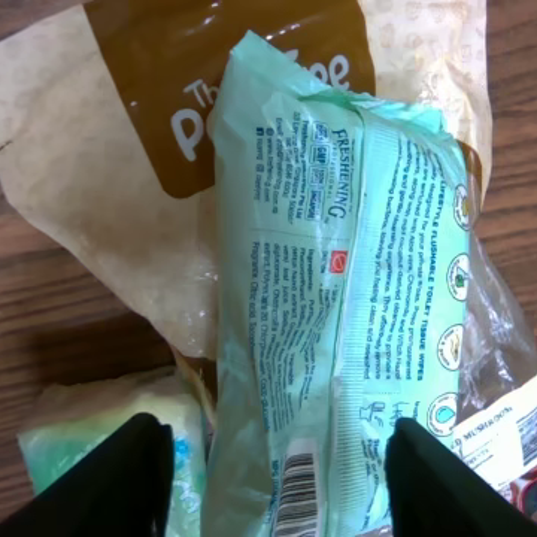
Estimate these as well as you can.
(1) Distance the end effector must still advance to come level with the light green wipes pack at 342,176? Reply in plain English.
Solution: To be level with the light green wipes pack at 342,176, the gripper must still advance 35 mm.
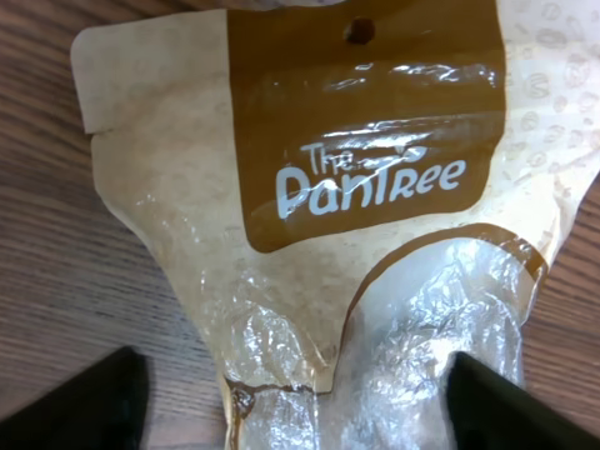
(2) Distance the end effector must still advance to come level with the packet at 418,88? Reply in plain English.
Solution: To be level with the packet at 418,88, the gripper must still advance 34 mm.
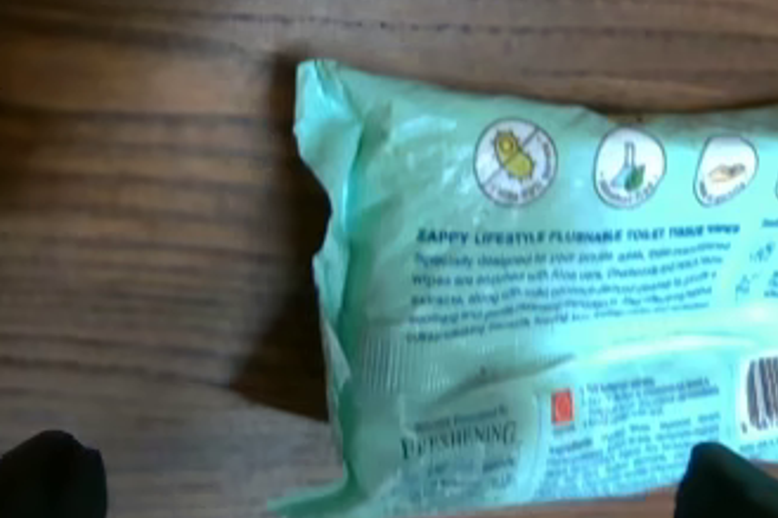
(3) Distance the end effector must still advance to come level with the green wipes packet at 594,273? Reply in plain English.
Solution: To be level with the green wipes packet at 594,273, the gripper must still advance 35 mm.
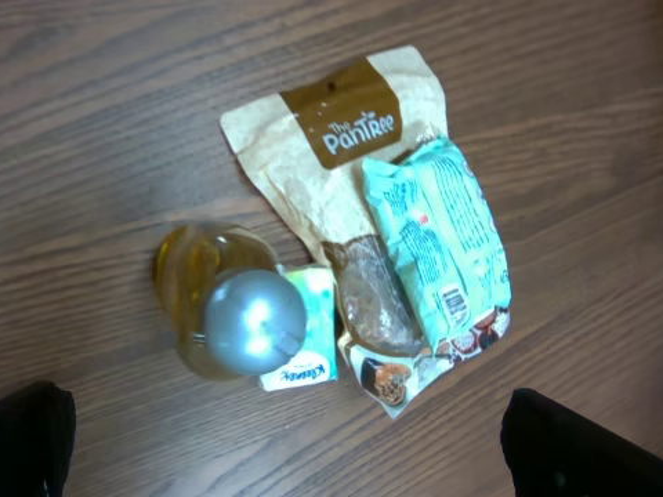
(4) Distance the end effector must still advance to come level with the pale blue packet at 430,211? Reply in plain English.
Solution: To be level with the pale blue packet at 430,211, the gripper must still advance 190 mm.
